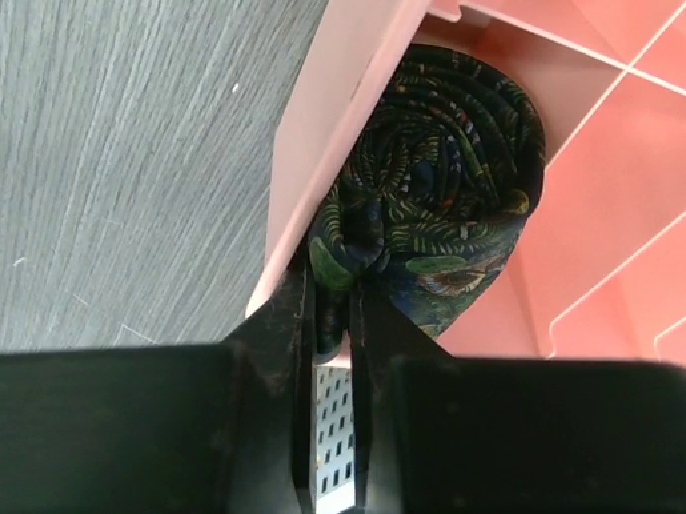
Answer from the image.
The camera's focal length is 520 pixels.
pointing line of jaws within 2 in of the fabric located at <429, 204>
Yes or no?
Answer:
Yes
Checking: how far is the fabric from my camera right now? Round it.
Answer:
5 in
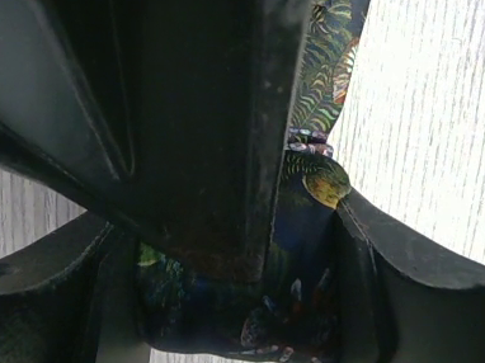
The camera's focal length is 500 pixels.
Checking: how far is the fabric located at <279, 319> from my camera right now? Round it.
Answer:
4 in
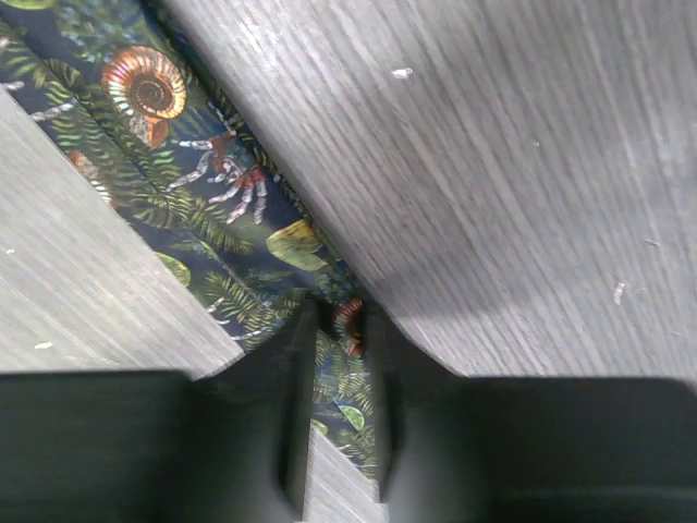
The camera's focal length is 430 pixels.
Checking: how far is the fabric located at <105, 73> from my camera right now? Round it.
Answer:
4 in
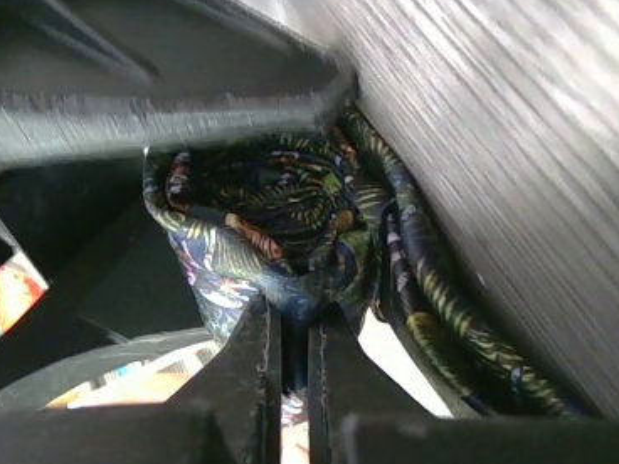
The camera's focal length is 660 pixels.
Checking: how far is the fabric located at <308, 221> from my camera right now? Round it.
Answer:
5 in
